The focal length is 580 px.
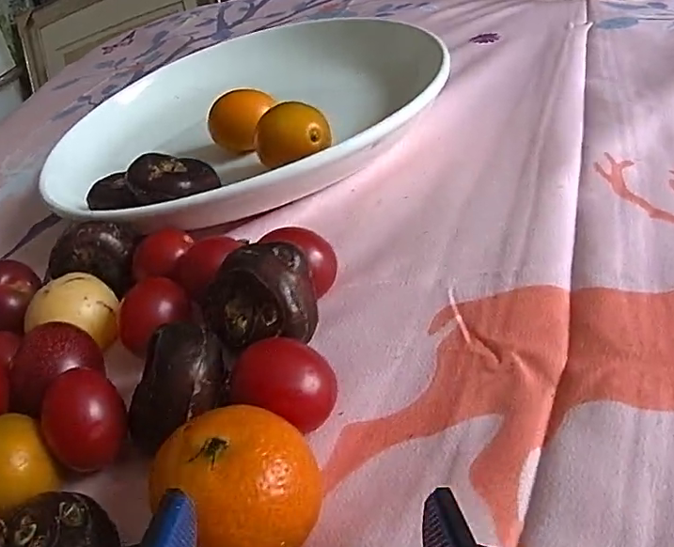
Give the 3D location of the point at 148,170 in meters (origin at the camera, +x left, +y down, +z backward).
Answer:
(0.088, -0.050, -0.261)

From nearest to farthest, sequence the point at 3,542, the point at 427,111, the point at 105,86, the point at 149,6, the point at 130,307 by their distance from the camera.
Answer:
1. the point at 3,542
2. the point at 130,307
3. the point at 427,111
4. the point at 105,86
5. the point at 149,6

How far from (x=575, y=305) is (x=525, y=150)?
0.114m

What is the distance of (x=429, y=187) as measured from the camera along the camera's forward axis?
26.8cm

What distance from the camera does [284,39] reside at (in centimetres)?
42.8

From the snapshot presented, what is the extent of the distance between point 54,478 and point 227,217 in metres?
0.137

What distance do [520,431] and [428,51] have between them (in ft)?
0.836

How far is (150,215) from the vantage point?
0.243 meters

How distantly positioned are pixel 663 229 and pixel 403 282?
11.0 centimetres

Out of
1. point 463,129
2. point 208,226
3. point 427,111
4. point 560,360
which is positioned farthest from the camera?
point 427,111

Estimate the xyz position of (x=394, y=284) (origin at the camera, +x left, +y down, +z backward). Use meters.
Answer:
(-0.022, 0.004, -0.219)

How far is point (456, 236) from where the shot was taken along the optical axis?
233 millimetres

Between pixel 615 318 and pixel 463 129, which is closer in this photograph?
pixel 615 318

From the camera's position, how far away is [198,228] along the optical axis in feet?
0.870

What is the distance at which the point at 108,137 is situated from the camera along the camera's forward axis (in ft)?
1.266

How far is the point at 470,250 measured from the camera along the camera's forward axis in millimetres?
224

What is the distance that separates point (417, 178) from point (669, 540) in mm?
202

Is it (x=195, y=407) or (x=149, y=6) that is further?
(x=149, y=6)

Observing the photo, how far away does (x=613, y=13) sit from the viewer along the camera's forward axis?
0.426 metres

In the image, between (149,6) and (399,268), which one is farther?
(149,6)

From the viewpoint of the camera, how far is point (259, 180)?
238 millimetres

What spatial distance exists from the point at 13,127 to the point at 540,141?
1.847ft

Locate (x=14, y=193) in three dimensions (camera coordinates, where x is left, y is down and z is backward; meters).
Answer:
(0.258, -0.073, -0.414)
